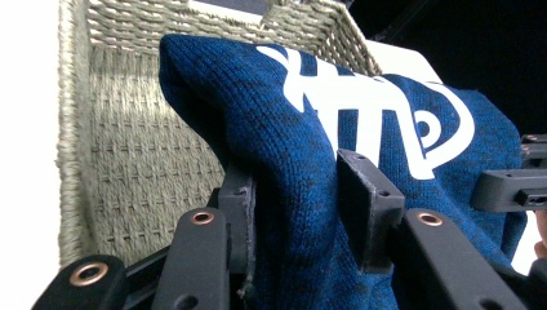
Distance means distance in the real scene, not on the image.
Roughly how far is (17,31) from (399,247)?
347mm

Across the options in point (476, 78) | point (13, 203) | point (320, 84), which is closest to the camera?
point (320, 84)

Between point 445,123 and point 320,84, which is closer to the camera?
point 320,84

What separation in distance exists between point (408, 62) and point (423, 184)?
0.593 meters

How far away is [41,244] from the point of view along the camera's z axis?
19.0 centimetres

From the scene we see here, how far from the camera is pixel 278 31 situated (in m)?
0.322

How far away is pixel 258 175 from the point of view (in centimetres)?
8.7

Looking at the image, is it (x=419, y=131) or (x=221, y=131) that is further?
(x=419, y=131)

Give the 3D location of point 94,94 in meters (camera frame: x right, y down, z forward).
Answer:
(-0.164, -0.055, 0.254)

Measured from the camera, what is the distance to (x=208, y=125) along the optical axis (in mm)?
105

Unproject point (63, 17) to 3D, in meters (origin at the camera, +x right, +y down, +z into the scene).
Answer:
(-0.107, -0.070, 0.141)

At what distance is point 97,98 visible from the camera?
0.254 m

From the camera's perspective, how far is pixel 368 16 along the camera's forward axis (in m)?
1.631

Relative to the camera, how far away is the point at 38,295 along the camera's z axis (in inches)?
7.03

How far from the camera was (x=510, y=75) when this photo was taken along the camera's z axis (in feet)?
4.170

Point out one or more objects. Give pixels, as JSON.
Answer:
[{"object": "knit", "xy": [310, 97]}]

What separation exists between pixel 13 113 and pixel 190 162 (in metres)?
0.140

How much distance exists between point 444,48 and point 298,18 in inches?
60.46
